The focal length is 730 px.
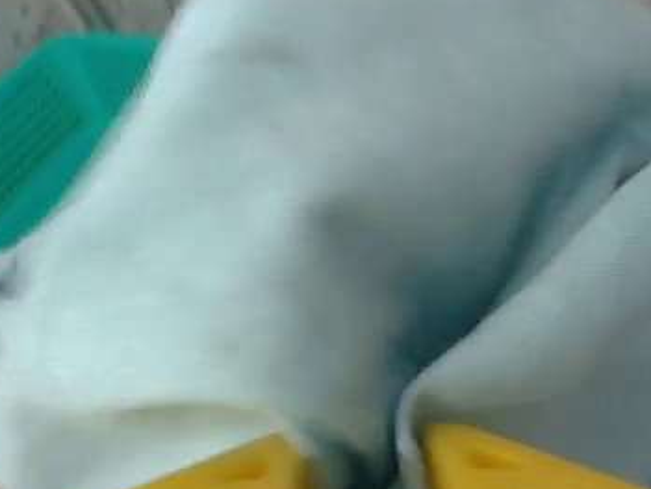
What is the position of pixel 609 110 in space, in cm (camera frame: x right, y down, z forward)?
(5.0, -2.4, 12.5)

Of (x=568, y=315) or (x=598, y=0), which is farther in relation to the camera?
(x=598, y=0)

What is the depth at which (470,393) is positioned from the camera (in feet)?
0.330

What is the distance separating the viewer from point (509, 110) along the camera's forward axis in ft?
0.386

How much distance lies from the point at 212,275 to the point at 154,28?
809 mm

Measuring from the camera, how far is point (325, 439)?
9.5cm

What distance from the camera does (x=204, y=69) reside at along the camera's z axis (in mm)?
121

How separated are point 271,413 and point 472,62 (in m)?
0.065

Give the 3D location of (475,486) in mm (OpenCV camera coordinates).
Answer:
(15, 25, 75)

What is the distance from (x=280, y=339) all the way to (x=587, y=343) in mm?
45

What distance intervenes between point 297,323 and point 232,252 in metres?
0.015

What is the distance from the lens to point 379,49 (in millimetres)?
119

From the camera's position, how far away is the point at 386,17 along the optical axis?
0.122m

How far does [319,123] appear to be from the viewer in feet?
0.375

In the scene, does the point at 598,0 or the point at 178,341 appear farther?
the point at 598,0

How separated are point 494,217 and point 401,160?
0.019m

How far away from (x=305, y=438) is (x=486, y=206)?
4.8 centimetres

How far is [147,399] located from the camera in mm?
104

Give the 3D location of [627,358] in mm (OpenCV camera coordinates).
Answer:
(48, 18, 115)

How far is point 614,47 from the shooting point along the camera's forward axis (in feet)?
0.407
